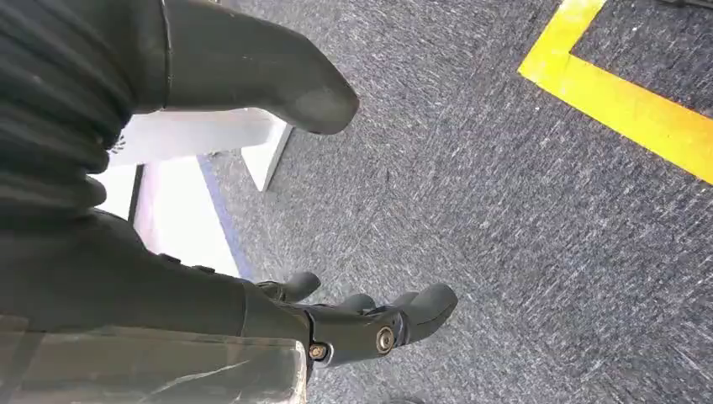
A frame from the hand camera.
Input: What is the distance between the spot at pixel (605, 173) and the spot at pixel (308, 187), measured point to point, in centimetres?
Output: Roughly 79.2 centimetres in a straight line.
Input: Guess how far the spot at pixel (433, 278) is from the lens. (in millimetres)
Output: Around 769 millimetres.
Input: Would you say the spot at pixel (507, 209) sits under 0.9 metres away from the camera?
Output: Yes.
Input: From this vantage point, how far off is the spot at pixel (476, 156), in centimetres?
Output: About 69.6 centimetres.
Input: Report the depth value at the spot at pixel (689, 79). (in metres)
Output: 0.464 metres.
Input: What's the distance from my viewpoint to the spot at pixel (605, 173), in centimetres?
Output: Close to 53.2 centimetres.
